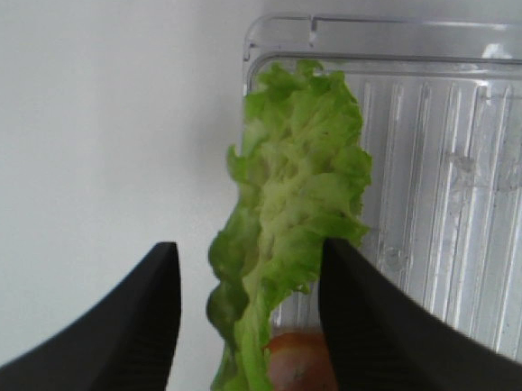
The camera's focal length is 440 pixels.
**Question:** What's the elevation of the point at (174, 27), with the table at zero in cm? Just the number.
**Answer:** 0

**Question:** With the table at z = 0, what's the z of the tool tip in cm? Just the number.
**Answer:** 7

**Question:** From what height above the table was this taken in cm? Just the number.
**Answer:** 18

